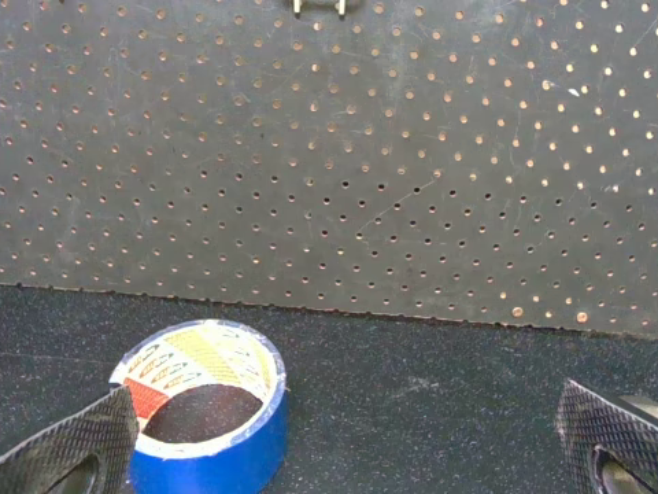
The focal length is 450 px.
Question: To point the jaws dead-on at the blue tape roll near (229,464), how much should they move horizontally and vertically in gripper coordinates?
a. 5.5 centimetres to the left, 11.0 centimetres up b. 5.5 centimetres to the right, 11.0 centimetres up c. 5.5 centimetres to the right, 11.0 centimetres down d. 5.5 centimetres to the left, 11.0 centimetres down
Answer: d

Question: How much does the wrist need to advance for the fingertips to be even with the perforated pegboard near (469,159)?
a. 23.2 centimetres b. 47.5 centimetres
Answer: a

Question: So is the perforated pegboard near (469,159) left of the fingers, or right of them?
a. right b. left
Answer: a

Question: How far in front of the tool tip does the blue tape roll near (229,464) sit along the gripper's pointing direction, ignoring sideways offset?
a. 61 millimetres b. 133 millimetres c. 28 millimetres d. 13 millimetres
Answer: a

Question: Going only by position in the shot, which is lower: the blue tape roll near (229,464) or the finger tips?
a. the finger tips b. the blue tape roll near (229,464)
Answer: b

